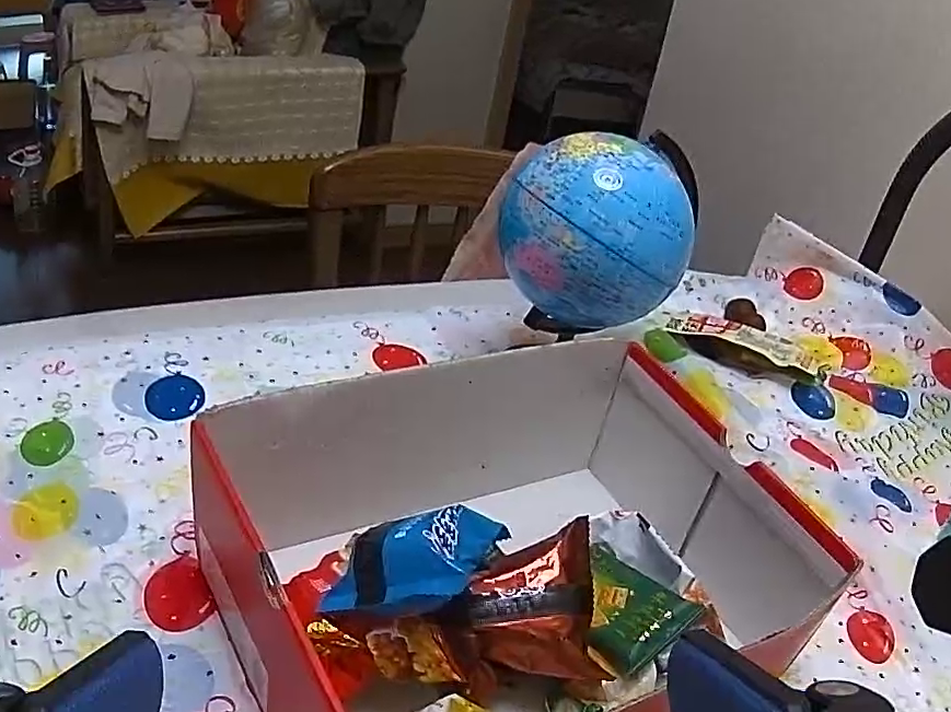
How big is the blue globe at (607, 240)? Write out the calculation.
True size ≈ 13.1 cm
Endpoints: (528, 161), (665, 297)
Apparent size = sqrt((665 - 528)^2 + (297 - 161)^2) = 193 px
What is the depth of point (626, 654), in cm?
39.3
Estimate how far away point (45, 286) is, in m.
2.039
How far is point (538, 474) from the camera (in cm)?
55.5
